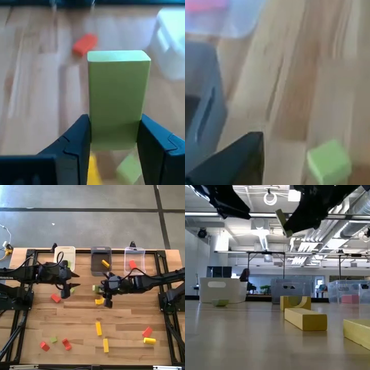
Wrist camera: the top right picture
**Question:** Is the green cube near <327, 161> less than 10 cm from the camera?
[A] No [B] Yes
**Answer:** [A]

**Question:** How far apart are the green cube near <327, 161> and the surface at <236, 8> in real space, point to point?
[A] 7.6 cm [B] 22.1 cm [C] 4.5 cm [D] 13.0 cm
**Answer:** [B]

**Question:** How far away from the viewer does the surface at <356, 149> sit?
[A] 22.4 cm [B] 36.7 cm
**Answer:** [B]

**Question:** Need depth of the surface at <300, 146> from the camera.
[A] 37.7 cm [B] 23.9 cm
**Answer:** [A]

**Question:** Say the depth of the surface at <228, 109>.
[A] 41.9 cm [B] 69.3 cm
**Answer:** [A]

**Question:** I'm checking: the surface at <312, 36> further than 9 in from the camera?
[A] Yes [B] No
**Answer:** [A]

